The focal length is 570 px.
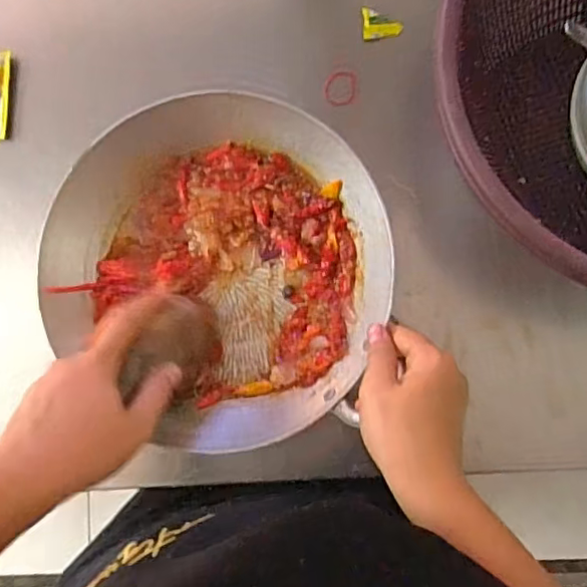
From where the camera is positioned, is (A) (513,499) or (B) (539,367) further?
(A) (513,499)

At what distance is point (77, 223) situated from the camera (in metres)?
0.48

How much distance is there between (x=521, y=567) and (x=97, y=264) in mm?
395

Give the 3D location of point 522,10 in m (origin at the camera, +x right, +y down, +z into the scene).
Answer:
(0.182, -0.225, 0.455)

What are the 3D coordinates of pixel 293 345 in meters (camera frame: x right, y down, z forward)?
(0.000, 0.045, 0.491)

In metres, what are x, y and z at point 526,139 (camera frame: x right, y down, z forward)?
(0.200, -0.132, 0.492)

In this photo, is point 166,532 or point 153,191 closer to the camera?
point 166,532

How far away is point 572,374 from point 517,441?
7.7 centimetres

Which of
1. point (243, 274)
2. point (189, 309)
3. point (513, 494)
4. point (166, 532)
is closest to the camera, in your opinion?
point (166, 532)

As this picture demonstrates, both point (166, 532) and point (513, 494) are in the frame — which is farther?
point (513, 494)

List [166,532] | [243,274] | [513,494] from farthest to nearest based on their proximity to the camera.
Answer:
[513,494]
[243,274]
[166,532]

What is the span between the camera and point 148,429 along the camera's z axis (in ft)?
1.30

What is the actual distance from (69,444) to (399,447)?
0.666ft

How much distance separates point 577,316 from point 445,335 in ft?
0.36

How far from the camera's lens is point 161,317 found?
1.416 ft

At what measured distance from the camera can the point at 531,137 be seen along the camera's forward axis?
48.9cm

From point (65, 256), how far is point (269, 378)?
0.20m

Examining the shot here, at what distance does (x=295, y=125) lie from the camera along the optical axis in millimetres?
465

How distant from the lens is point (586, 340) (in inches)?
18.69

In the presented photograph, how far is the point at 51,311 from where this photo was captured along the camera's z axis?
0.47 m

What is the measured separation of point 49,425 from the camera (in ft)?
1.15

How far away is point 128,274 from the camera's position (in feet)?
1.65

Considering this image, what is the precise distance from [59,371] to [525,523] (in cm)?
127.0
